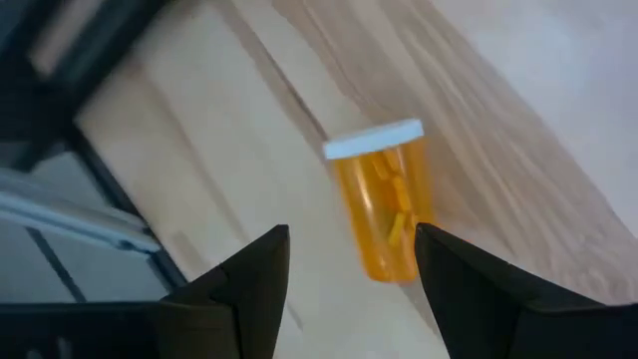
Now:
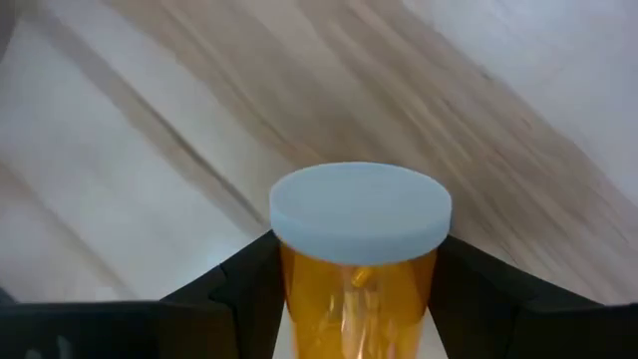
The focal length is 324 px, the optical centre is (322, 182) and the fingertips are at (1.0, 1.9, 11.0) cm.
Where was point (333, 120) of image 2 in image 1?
[397, 89]
